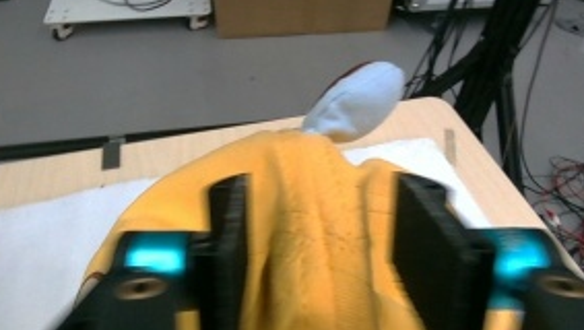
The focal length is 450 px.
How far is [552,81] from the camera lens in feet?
6.028

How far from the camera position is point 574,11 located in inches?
88.80

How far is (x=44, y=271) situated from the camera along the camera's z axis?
400mm

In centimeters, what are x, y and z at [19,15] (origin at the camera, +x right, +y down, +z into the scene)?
(-124.3, -68.3, 203.0)

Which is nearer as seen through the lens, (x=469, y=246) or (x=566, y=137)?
(x=469, y=246)

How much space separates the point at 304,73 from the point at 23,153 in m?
1.027

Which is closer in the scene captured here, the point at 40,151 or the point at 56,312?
the point at 56,312

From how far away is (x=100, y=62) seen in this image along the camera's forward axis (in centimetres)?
177.9

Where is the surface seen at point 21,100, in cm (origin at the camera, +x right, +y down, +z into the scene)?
(-98.2, -23.6, 160.3)

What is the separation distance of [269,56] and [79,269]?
1.541 metres

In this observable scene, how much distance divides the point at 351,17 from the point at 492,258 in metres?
2.015

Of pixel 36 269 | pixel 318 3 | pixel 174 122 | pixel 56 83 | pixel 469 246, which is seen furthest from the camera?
pixel 318 3

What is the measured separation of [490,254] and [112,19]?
2.039 metres

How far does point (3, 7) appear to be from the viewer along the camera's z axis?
207.7 cm

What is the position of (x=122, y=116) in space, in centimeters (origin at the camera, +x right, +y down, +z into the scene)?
(-59.1, -16.9, 155.8)

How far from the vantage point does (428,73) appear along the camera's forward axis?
1.216 metres

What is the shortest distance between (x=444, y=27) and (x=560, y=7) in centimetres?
151.5

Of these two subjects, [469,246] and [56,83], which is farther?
[56,83]

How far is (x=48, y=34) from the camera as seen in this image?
6.307ft

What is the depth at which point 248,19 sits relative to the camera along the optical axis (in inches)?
75.30

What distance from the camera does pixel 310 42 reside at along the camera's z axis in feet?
6.350

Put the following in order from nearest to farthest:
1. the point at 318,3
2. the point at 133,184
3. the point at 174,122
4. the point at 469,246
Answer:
1. the point at 469,246
2. the point at 133,184
3. the point at 174,122
4. the point at 318,3

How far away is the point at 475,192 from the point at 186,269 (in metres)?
0.473
